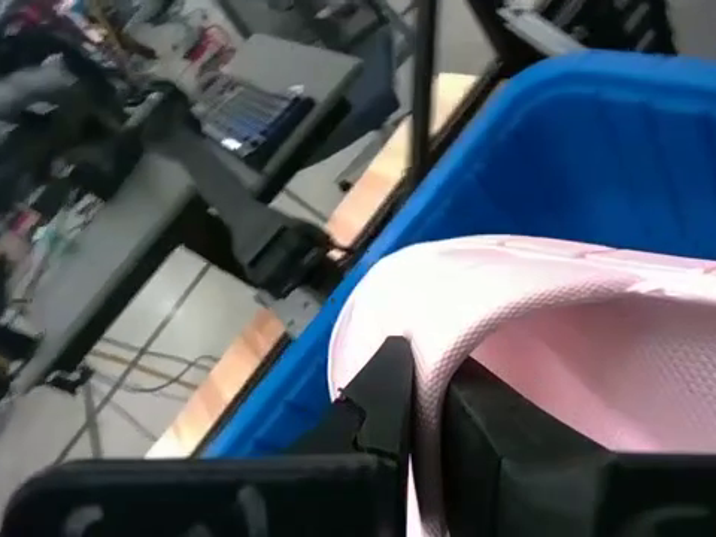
When you look at this picture and think about how far things are from the camera, which would you say is nearer, point (x=419, y=169) or point (x=166, y=230)?
Answer:
point (x=419, y=169)
Point (x=416, y=96) from point (x=419, y=169), distance in meters? Number only.
Answer:
0.072
How far does point (x=193, y=161) lie from the point of view of this shot in meters? Number only.
Answer:
0.589
How far into the scene is point (x=582, y=284), counting from the camera in meters? Number only.
Answer:
0.085
What is the depth value of point (x=52, y=485) in meters? Number only.
Answer:
0.035
is the camera less than 0.03 m away from point (x=506, y=315)
Answer yes or no.
Answer:
no
Need depth of point (x=416, y=96) from the camera. Report lengths in meters. Number only.
Answer:
0.467
